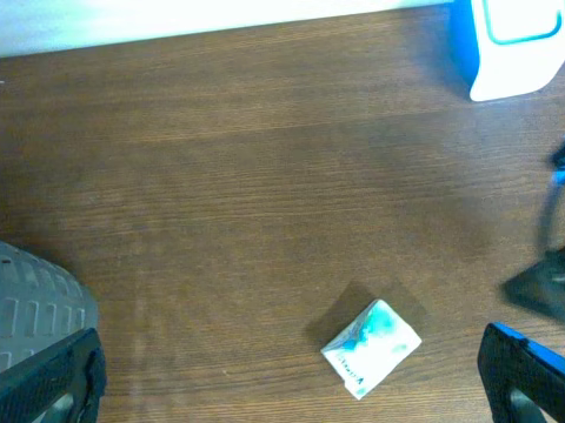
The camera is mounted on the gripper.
Let me know the depth of the point at [139, 53]. Report lengths in inches. Estimated at 19.3 in.
Estimate how far from the lens the point at [407, 313] is. Report lengths in inches. 14.5 in or so.
Does the camera see the point at [550, 264] at a greater distance than the point at [247, 262]? Yes or no? No.
